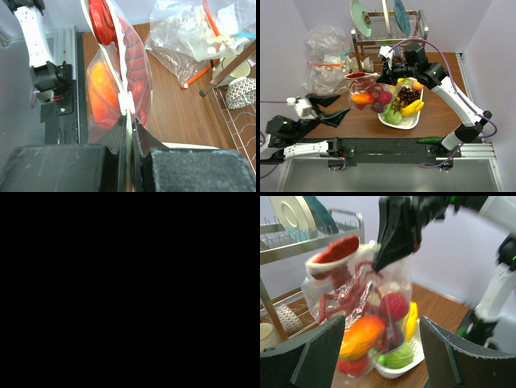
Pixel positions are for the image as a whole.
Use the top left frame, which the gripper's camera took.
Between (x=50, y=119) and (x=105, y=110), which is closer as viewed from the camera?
(x=105, y=110)

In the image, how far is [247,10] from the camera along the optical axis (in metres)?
0.50

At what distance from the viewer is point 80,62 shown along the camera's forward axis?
62.8 centimetres

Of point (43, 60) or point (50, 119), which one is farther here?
point (50, 119)

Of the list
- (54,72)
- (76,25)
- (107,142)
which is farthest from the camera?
(76,25)

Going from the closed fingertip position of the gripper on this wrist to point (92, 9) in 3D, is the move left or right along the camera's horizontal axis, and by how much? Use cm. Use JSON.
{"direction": "left", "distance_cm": 2.4}

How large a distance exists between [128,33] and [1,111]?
640 millimetres

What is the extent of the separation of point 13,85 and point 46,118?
204mm

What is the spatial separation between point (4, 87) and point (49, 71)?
0.29 metres

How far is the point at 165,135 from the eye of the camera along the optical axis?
51.0 cm

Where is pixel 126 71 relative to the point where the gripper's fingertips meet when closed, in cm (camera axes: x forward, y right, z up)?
(-3.1, -0.2, 3.8)

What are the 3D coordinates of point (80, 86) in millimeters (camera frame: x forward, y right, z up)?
(594, -192, 45)

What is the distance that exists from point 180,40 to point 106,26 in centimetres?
51.4

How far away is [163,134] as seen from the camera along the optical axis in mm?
512

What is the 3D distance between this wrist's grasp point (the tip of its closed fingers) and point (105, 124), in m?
0.08

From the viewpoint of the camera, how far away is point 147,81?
0.16 metres

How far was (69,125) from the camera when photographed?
1.751 ft

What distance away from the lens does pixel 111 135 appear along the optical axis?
3.66 inches

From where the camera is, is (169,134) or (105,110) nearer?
(105,110)

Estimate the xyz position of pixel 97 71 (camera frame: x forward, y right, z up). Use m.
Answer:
(0.247, -0.053, 0.042)

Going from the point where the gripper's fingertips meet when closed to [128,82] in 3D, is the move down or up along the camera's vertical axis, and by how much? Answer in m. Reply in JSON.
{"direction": "up", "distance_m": 0.030}

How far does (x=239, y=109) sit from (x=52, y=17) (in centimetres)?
76.5

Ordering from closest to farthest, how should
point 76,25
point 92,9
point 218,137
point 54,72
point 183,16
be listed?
point 92,9 → point 54,72 → point 218,137 → point 183,16 → point 76,25

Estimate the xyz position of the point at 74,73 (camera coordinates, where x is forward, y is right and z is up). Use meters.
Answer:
(0.606, -0.218, 0.097)

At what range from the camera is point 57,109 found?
21.56 inches

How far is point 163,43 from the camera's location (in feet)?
1.82
